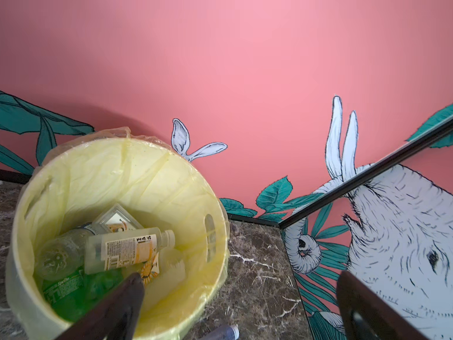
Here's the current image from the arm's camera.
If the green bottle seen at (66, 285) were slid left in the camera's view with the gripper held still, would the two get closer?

No.

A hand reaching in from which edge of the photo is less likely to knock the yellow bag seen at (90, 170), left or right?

Right.

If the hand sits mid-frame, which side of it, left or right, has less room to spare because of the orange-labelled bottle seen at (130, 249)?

Left.

